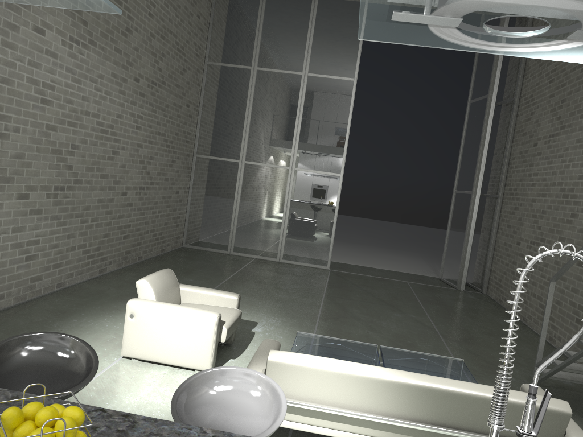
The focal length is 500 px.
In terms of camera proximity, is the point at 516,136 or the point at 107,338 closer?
the point at 107,338

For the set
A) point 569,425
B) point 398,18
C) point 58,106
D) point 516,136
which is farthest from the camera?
point 516,136

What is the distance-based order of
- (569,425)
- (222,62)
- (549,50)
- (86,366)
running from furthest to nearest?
1. (222,62)
2. (569,425)
3. (86,366)
4. (549,50)

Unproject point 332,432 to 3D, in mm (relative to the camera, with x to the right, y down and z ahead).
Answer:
(258, 1354, 3198)

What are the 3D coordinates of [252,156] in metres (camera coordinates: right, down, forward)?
(-0.83, -1.32, 10.73)

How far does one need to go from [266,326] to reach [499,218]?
630 cm

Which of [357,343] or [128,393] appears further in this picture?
[357,343]

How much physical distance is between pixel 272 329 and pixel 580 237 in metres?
4.21

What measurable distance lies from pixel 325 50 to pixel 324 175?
258 centimetres

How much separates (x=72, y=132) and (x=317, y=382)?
183 inches

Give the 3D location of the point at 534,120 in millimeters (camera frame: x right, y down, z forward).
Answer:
(4347, -1748, 9038)

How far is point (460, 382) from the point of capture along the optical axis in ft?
9.92

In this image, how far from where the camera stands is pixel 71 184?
630 cm

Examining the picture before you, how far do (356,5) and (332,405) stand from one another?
9.10 m

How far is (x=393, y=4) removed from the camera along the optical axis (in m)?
0.71

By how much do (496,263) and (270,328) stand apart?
592 cm

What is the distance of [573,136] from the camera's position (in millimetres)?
7300

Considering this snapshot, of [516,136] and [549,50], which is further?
[516,136]

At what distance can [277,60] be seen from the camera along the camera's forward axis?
1055 cm

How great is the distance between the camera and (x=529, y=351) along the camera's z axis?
6507 mm

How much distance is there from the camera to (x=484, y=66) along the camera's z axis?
10.5 meters

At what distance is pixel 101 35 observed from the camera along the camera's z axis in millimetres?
6482

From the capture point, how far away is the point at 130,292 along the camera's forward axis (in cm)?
671
